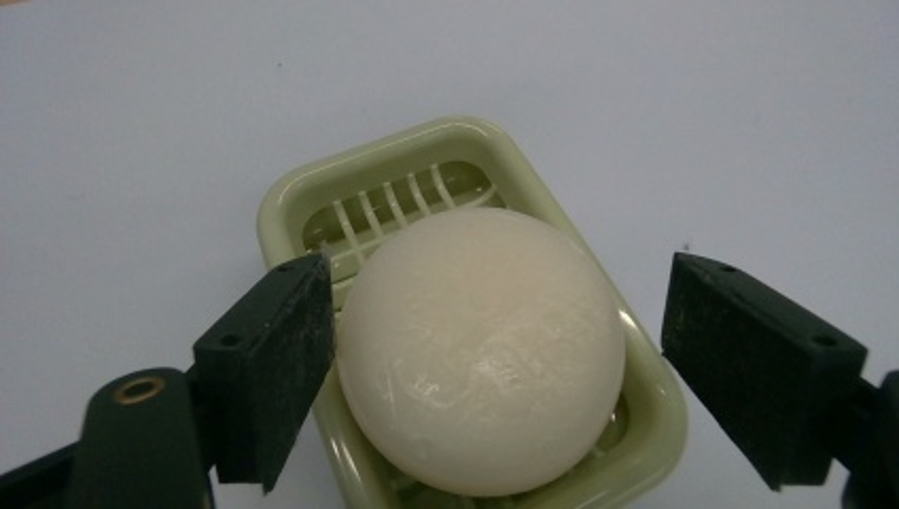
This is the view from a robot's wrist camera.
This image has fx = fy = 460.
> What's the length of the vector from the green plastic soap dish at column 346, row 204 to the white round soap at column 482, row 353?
7.8 cm.
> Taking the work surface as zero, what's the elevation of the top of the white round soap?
5.2 cm.
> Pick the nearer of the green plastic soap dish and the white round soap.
The white round soap.
